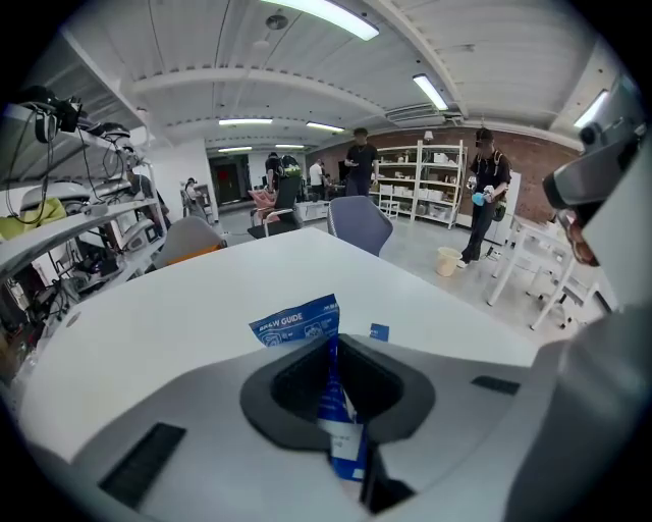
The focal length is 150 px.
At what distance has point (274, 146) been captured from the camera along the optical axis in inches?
194.60

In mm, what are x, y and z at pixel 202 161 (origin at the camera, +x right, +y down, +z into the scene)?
(-3999, -3089, 3553)

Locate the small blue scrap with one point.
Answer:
(380, 331)

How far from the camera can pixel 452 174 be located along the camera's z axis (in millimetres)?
2767

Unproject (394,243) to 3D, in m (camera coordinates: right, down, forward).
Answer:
(1.117, -0.274, 2.490)

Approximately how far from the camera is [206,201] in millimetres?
3865

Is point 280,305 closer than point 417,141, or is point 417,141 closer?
point 280,305

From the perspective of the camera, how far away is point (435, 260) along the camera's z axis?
1938mm

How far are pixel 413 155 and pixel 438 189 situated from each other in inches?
42.83

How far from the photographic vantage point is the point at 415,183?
131.77 inches

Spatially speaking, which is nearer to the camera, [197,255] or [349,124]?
[197,255]

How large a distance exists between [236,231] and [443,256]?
3863 millimetres

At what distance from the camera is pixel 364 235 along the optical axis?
0.797 metres

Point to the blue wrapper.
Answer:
(332,393)

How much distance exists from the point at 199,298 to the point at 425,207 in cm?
428.0

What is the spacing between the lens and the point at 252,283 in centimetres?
23.2

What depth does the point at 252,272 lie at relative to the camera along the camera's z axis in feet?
0.854

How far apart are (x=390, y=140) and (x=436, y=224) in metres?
2.770

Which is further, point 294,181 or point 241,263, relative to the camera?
point 294,181
